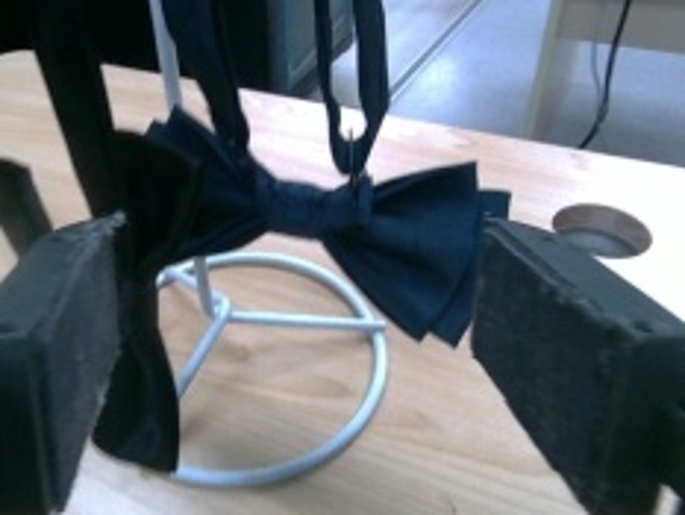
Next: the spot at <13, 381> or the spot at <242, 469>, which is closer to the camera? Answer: That's the spot at <13, 381>.
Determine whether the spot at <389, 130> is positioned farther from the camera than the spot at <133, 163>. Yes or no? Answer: yes
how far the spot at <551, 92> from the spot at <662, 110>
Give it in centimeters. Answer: ~41.9cm
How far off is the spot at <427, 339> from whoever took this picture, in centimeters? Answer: Close to 30.8cm.
